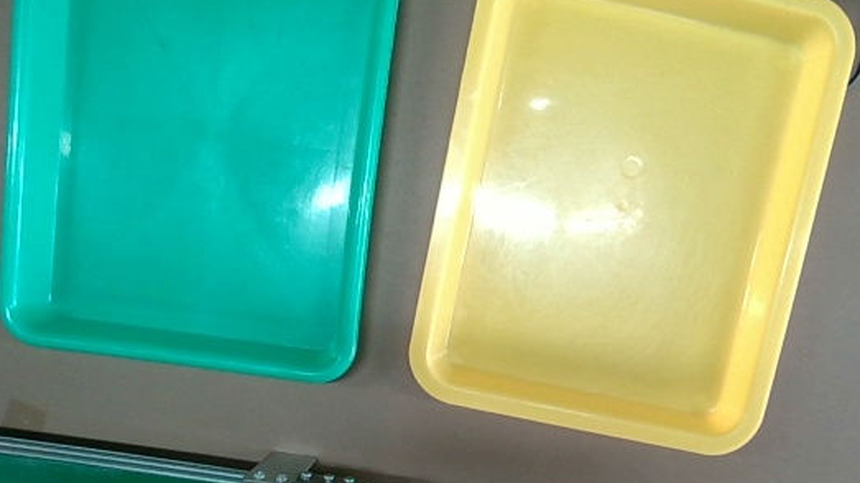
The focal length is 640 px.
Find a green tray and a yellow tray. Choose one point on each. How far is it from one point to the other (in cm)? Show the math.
Green tray: at (199, 79), depth ≈ 45.7 cm
Yellow tray: at (648, 102), depth ≈ 46.8 cm
Difference across the image ≈ 32.7 cm
Depth difference = 46.8 - 45.7 = 1.1 cm
Distance = √(difference across the image² + depth difference²) = √(32.7² + 1.1²) = 32.7 cm
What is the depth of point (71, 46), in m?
0.451
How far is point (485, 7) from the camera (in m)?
0.431
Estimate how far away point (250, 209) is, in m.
0.468
